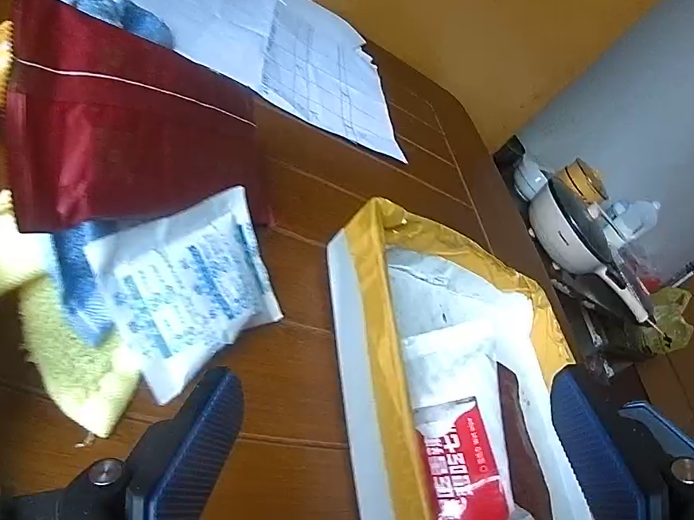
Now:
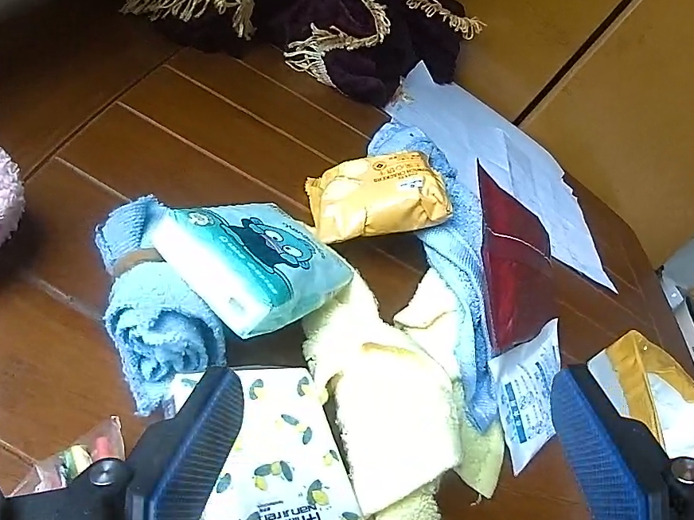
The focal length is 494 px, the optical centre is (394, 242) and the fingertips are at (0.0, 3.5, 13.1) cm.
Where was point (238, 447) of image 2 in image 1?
out of view
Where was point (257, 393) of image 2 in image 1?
out of view
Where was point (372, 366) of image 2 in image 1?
out of view
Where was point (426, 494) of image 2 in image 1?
out of view
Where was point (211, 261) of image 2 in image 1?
out of view
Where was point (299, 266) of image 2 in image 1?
out of view
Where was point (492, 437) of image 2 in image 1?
[114, 352]
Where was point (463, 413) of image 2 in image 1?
[59, 320]
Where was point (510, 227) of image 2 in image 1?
[94, 61]
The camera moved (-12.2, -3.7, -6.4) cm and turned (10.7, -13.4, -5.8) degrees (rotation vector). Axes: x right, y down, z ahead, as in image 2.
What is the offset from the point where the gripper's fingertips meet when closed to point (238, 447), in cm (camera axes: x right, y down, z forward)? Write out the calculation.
Match in image 1: out of view, so can't triangulate
Estimated depth ≈ 13.9 cm
Right of the camera ≈ -4.9 cm
Down from the camera ≈ 6.4 cm
Offset = (right, down, depth) - fingertips = (-4.9, 6.4, 13.9) - (0.0, 3.5, 13.1) = (-4.9, 2.9, 0.8) cm
Between the fingers? no
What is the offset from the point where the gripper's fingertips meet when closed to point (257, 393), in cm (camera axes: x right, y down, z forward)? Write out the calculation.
Match in image 1: out of view, so can't triangulate
Estimated depth ≈ 15.7 cm
Right of the camera ≈ -4.6 cm
Down from the camera ≈ 5.2 cm
Offset = (right, down, depth) - fingertips = (-4.6, 5.2, 15.7) - (0.0, 3.5, 13.1) = (-4.6, 1.7, 2.6) cm
Between the fingers? no
